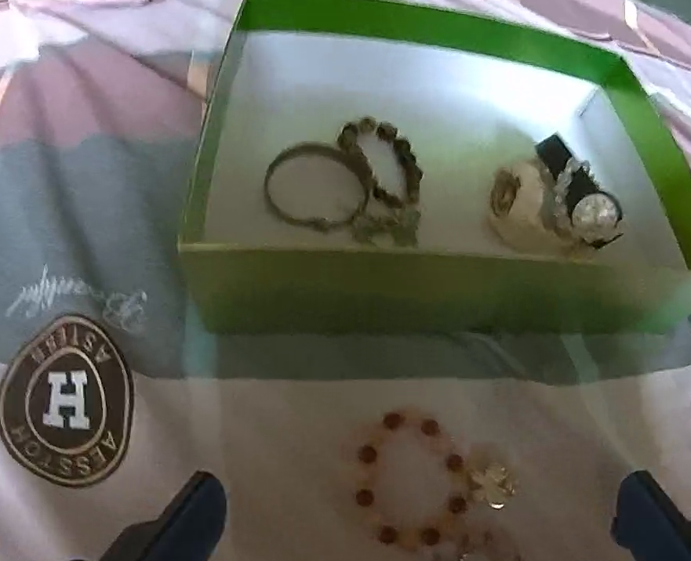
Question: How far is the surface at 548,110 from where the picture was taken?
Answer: roughly 13.7 inches

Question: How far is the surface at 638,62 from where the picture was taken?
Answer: roughly 18.0 inches

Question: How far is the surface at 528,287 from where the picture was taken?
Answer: roughly 7.8 inches

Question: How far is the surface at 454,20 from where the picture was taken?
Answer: roughly 11.3 inches

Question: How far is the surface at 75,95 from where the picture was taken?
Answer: roughly 11.6 inches

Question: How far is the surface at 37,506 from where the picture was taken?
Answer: roughly 6.7 inches

